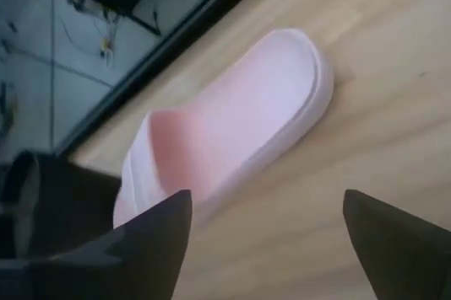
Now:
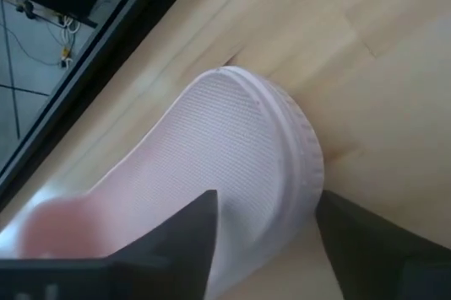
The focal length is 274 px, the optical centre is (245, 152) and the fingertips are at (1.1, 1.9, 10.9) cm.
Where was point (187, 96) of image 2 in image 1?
[260, 44]
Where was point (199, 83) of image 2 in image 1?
[270, 37]
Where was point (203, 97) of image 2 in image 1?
[271, 43]
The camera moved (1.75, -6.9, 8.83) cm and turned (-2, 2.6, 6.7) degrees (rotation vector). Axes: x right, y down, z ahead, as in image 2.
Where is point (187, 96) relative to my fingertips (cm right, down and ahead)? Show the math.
Same point in image 1: (260, 44)
Lens distortion: small
With the camera's turn undone = (260, 44) rotated by (2, -2.6, -6.7) degrees = (234, 33)
Parallax in y = 33 − 96 = -63 px
Pixels from centre = 33 − 152 = -119 px
Depth = (focal length × move down − pixels from centre × move ahead) / parallax = (274 × (-6.9) − (-119) × 8.83) / (-63) = (-1890.6 − (-1050.77)) / (-63) = -839.83 / (-63) = 13.3 cm
Right of the camera = (x − centre x) × depth / focal length = (187 − 245) × 13.3 / 274 = -2.8 cm
Down from the camera = (y − centre y) × depth / focal length = (96 − 152) × 13.3 / 274 = -2.7 cm
Offset = (right, down, depth) − fingertips = (-2.8, -2.7, 13.3) − (1.1, 1.9, 10.9) = (-3.9, -4.6, 2.4) cm
Would the fingertips close on that exact spot? no
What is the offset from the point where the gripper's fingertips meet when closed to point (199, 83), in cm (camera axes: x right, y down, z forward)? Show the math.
Same point in image 1: (270, 37)
Lens distortion: small
With the camera's turn undone = (270, 37) rotated by (2, -2.6, -6.7) degrees = (244, 24)
Parallax in y = 24 − 83 = -59 px
Pixels from centre = 24 − 152 = -128 px
Depth = (focal length × move down − pixels from centre × move ahead) / parallax = (274 × (-6.9) − (-128) × 8.83) / (-59) = (-1890.6 − (-1130.24)) / (-59) = -760.36 / (-59) = 12.9 cm
Right of the camera = (x − centre x) × depth / focal length = (199 − 245) × 12.9 / 274 = -2.2 cm
Down from the camera = (y − centre y) × depth / focal length = (83 − 152) × 12.9 / 274 = -3.2 cm
Offset = (right, down, depth) − fingertips = (-2.2, -3.2, 12.9) − (1.1, 1.9, 10.9) = (-3.3, -5.1, 2.0) cm
Would the fingertips close on that exact spot? no
